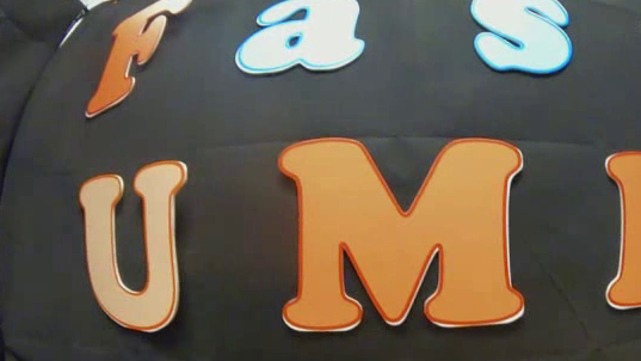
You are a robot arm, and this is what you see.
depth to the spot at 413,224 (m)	0.594
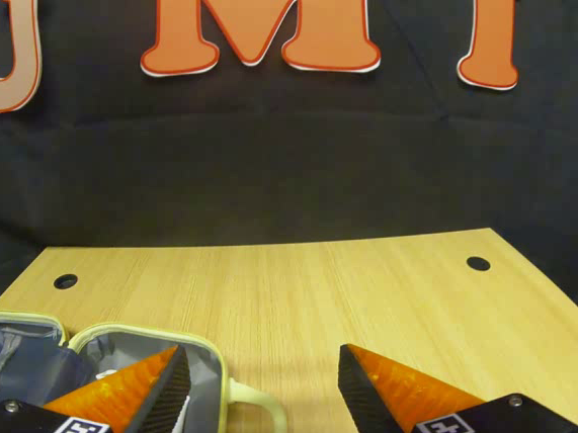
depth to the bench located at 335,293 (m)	0.530
